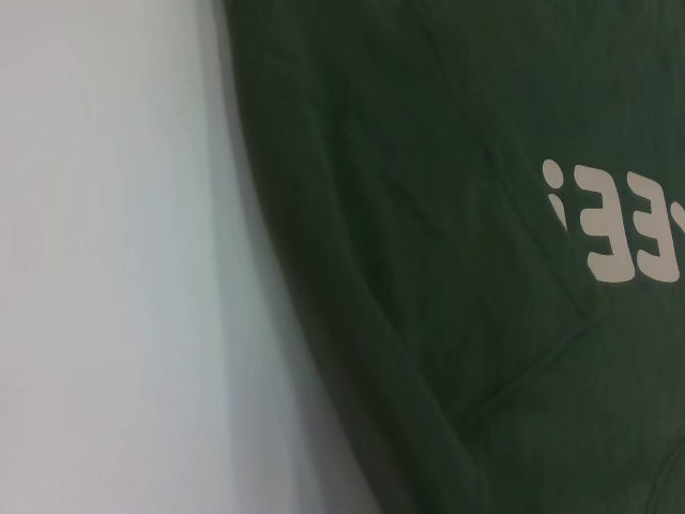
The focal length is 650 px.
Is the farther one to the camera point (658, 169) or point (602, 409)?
point (658, 169)

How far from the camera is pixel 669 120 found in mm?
349

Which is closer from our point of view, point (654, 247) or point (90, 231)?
point (90, 231)

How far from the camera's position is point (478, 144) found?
257 mm

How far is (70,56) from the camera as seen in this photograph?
173mm

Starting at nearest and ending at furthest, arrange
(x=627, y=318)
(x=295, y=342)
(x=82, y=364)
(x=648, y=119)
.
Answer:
(x=82, y=364)
(x=295, y=342)
(x=627, y=318)
(x=648, y=119)

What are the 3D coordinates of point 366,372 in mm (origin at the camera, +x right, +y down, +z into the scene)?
(9, 34, 198)

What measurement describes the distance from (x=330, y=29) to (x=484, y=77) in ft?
0.250

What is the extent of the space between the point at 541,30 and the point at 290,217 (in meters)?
0.175

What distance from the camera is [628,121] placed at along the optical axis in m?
0.326

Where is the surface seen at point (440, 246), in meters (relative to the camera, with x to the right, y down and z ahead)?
(0.037, -0.005, 0.232)

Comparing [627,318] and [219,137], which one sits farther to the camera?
[627,318]

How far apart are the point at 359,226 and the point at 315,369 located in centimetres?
5.0

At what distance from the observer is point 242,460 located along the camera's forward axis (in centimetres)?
17.3

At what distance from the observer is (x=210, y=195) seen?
186 millimetres

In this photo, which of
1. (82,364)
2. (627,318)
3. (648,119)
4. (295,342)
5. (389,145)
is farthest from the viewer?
(648,119)

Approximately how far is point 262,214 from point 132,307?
4.9 centimetres

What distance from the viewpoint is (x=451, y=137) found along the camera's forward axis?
249 mm

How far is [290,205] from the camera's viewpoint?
199mm

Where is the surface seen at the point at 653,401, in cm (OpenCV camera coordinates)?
(13.5, 5.9, 27.9)

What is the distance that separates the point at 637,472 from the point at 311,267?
16.4cm

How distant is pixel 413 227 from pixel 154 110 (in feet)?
0.309

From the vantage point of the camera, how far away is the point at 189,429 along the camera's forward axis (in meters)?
0.167
